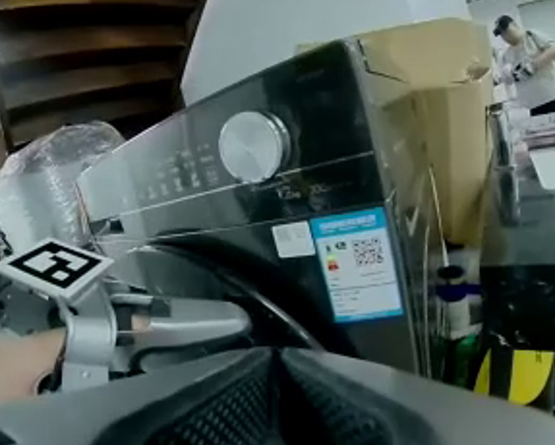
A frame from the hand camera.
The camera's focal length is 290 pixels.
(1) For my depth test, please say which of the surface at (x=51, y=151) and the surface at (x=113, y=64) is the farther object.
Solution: the surface at (x=113, y=64)
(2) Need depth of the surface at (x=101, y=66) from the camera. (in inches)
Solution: about 59.0 in
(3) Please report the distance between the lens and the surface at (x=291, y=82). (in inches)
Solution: about 8.9 in
